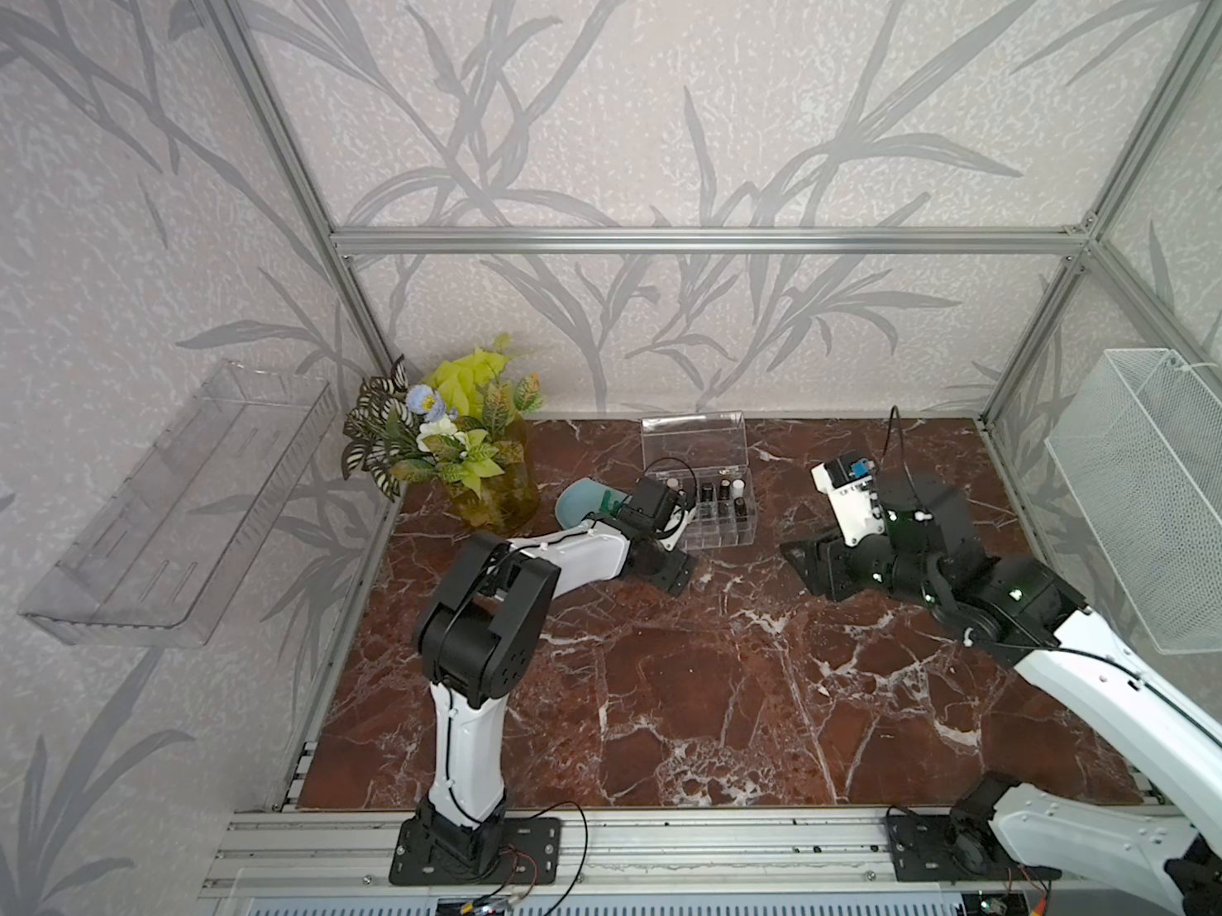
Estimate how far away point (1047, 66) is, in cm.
80.2
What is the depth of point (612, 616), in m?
0.957
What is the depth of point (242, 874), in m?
0.737
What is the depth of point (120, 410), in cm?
62.8
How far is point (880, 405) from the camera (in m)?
1.270
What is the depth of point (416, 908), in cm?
71.5
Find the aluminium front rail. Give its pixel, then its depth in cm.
(256, 850), 76.7 cm
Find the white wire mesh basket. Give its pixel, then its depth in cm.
(1215, 556), 62.1 cm
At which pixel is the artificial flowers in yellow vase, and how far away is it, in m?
(460, 426), 0.898 m
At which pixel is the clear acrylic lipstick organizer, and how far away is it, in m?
(709, 449), 1.183 m
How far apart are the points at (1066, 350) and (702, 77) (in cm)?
76.0
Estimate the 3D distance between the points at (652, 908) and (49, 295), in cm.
88.1
